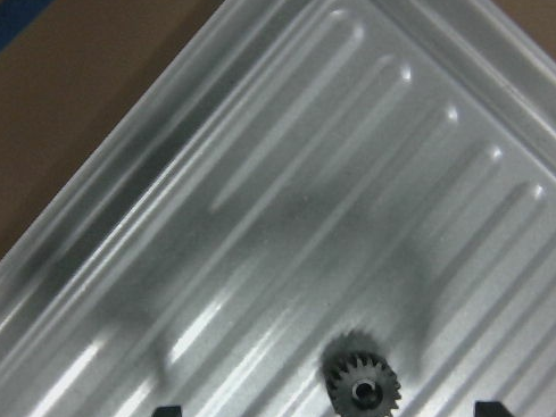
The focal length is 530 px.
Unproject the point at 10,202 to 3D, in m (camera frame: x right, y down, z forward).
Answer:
(-0.080, -0.002, 0.160)

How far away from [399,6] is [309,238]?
7.7cm

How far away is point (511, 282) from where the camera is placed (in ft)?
0.559

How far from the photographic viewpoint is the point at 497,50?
16.5cm

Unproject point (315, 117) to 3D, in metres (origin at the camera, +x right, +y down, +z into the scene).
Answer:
(0.012, -0.028, 0.165)

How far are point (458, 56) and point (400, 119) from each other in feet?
0.089

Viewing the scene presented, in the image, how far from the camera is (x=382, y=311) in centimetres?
16.7

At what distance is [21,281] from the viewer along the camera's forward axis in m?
0.156

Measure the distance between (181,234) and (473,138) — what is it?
9.7 centimetres

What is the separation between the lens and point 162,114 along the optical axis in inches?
6.30

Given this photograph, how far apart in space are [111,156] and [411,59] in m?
0.097

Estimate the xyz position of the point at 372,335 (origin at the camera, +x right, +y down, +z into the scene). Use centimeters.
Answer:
(3.0, 4.1, 16.7)

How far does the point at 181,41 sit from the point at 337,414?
0.122 meters

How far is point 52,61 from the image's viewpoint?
0.526ft

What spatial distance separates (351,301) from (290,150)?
0.051 m

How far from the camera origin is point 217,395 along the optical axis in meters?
0.163

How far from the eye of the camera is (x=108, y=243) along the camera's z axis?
160 mm

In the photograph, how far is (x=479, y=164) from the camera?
0.556 feet
